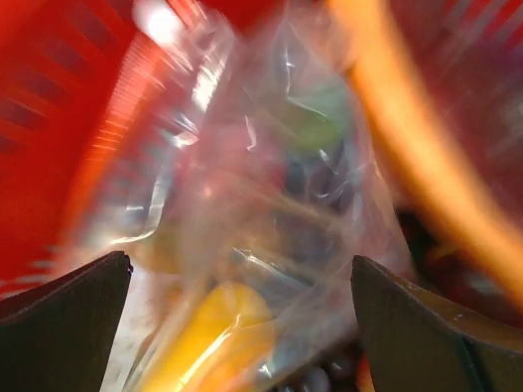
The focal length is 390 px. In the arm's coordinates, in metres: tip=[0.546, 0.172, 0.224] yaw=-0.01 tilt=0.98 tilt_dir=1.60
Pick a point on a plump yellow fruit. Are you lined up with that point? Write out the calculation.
Plump yellow fruit: pixel (199, 382)
Going straight down, the gripper lands at: (253, 260)
Offset right in the picture: about -0.026 m
Offset up in the picture: about -0.063 m
Picture right, in the arm's axes = (cos(yaw), sin(yaw)) = (cos(-0.01), sin(-0.01)) = (1.000, -0.010)
Picture up, in the arm's axes = (-sin(yaw), cos(yaw)) = (0.010, 1.000)
Move = offset right * picture right + offset up * picture up = -0.026 * (1.000, -0.010) + (-0.063) * (0.010, 1.000) = (-0.027, -0.063) m
Goal = tip + move = (0.546, 0.172) + (-0.027, -0.063) = (0.519, 0.109) m
Length of the move = sqrt((-0.027)^2 + (-0.063)^2) = 0.069 m
Lined up (within 0.02 m)? 0.069 >= 0.02, so no
